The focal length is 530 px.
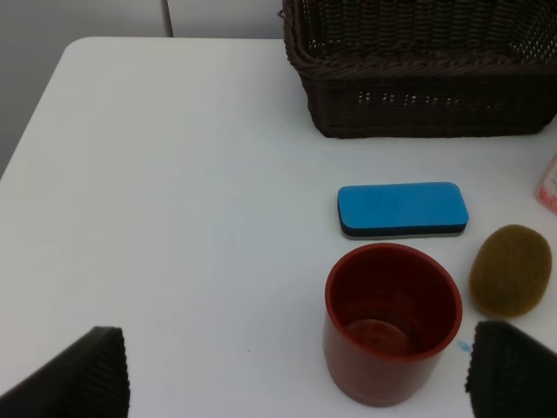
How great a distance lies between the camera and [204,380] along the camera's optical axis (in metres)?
0.391

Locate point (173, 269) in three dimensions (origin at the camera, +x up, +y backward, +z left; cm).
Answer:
(-5.4, -45.2, 8.9)

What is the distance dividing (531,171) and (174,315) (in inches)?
14.74

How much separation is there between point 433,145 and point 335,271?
266 mm

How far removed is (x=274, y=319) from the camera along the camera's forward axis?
0.423 metres

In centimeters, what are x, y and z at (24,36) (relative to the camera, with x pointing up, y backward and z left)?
(23.8, -75.0, 35.5)

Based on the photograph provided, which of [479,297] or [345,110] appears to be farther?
[345,110]

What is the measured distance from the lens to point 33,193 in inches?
20.02

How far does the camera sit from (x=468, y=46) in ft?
2.151

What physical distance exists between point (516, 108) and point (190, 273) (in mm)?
356

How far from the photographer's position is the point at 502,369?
0.350 feet

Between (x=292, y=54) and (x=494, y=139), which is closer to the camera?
(x=292, y=54)

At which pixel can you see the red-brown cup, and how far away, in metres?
[392,322], 0.408 metres

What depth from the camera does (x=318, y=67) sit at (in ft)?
1.558

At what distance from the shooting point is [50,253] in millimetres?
462

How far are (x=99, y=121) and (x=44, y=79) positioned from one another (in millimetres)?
302

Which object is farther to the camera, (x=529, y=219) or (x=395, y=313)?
(x=529, y=219)

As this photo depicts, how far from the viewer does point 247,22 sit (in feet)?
2.339
